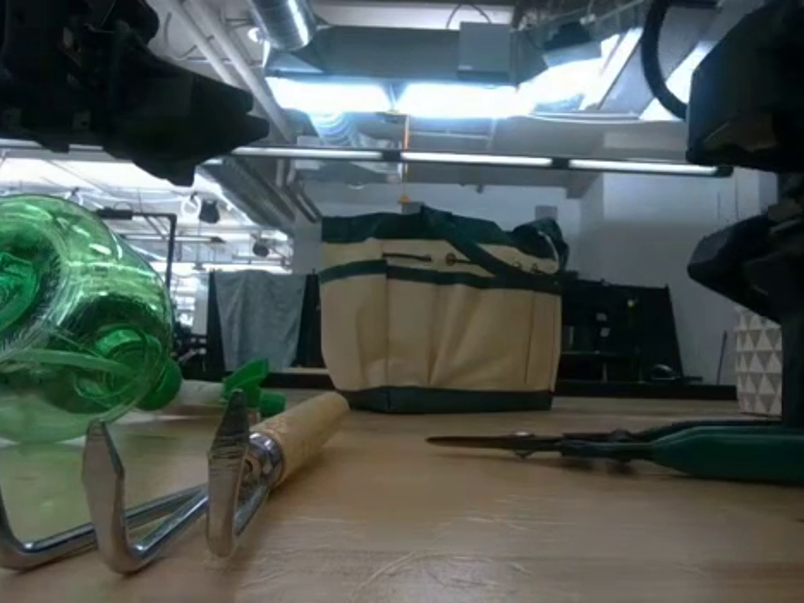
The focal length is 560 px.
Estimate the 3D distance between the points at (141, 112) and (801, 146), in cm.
33.9
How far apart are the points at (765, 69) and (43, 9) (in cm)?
32.5
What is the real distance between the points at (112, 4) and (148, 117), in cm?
9.1
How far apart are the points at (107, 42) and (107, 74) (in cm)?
1.9
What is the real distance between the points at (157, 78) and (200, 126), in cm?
5.5
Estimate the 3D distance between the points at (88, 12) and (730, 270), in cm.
36.8
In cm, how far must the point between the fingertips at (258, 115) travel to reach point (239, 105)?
2.4
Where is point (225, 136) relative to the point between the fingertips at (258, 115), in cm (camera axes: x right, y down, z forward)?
-2.9, 0.8, 1.7
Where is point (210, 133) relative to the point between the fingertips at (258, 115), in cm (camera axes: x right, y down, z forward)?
-4.0, 0.6, 1.8
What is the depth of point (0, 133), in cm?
36.0
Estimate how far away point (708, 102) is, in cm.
18.2
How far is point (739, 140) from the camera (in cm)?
18.3
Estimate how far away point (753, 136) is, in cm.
17.9
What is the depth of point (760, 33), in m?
0.162
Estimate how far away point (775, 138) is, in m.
0.179
